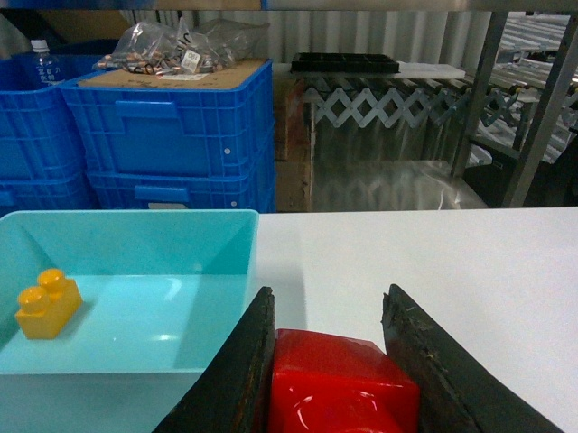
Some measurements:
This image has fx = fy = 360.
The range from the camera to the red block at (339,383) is 8 cm.
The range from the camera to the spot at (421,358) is 7 cm.
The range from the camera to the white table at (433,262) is 55 cm.
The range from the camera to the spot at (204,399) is 6 cm.
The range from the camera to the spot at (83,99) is 62 cm.
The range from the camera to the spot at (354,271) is 52 cm.
